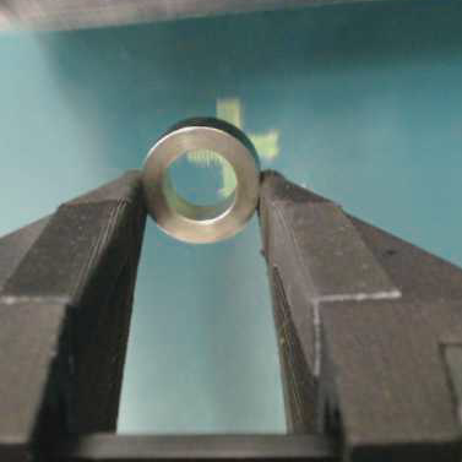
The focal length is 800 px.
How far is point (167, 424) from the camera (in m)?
0.229
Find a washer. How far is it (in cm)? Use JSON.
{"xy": [195, 223], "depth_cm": 15.3}
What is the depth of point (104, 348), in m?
0.123
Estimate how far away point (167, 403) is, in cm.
22.7
